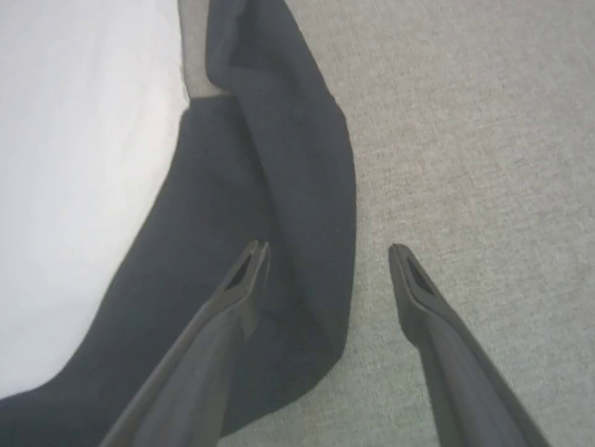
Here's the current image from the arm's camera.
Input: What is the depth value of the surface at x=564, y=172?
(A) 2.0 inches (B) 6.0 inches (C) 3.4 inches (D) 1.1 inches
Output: B
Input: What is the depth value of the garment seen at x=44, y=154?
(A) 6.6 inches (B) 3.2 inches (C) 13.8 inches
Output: A
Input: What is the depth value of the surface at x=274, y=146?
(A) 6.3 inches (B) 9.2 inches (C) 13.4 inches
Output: A
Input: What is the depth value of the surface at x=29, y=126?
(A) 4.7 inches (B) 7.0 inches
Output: B
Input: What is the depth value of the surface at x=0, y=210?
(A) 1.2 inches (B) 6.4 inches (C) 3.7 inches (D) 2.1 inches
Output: B
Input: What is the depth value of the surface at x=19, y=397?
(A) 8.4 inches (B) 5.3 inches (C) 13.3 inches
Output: B
